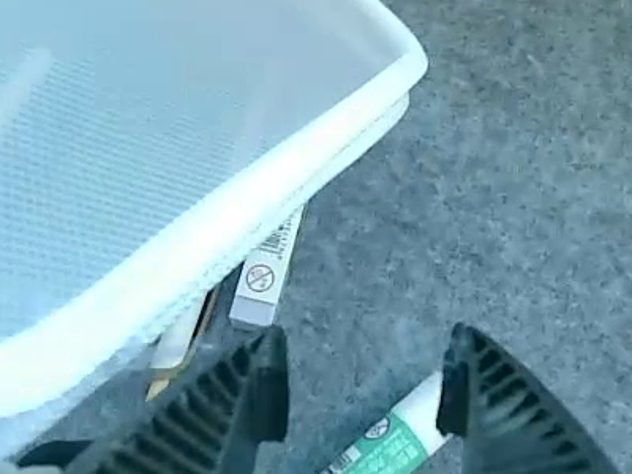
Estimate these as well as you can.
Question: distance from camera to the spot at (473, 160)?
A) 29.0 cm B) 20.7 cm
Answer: A

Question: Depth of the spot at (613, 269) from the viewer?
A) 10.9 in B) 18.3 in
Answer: A

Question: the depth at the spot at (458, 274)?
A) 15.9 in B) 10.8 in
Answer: B

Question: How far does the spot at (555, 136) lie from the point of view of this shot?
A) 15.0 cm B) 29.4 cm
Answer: B

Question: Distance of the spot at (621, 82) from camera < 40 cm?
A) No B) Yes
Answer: B

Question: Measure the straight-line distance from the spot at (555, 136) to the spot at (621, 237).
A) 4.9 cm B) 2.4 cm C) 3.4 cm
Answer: A

